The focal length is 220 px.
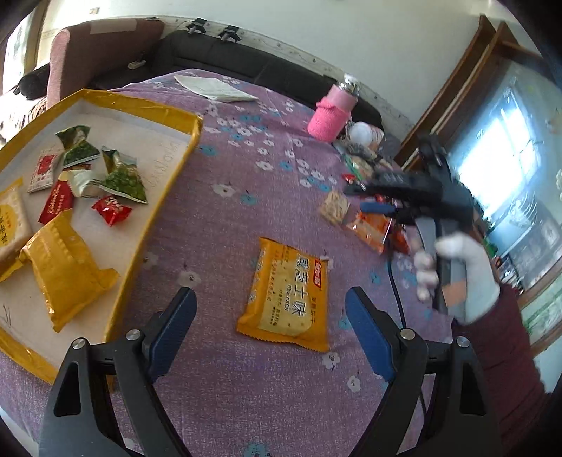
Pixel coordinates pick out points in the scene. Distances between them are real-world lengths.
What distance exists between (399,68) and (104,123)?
6.558 ft

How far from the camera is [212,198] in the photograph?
231mm

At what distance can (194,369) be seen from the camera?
0.121 m

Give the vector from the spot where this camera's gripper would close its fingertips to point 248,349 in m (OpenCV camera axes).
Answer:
(-0.016, 0.056, 0.016)

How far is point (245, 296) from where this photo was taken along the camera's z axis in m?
0.176

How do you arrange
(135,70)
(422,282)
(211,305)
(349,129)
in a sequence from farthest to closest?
(135,70) → (349,129) → (422,282) → (211,305)

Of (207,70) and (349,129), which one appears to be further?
(207,70)

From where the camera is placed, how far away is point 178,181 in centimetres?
22.4

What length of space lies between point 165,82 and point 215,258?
1.561ft

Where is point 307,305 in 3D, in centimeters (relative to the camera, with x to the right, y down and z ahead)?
(3.2, 6.4, 17.7)

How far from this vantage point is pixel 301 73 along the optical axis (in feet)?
4.004

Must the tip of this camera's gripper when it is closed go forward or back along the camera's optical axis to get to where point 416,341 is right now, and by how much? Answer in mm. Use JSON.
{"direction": "back", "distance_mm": 68}

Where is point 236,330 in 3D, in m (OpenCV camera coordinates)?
(-0.026, 0.076, 0.152)

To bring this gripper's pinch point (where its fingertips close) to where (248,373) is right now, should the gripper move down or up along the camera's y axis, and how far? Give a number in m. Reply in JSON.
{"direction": "down", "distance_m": 0.071}

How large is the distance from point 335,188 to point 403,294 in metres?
0.213

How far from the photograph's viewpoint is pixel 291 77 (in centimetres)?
122.2

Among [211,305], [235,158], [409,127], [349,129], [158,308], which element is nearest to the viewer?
[158,308]

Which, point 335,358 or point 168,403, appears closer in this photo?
point 168,403

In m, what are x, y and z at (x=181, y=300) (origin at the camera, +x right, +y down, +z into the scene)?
(-0.044, 0.035, 0.099)

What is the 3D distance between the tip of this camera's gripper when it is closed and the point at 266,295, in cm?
4.3

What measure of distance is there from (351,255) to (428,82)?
204.6 cm

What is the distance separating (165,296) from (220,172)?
0.173m

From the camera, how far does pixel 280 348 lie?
157 millimetres

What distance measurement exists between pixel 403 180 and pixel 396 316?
17.3cm

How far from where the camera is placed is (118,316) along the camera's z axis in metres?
0.096

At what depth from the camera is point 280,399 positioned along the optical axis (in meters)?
0.129

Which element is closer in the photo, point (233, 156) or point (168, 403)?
point (168, 403)
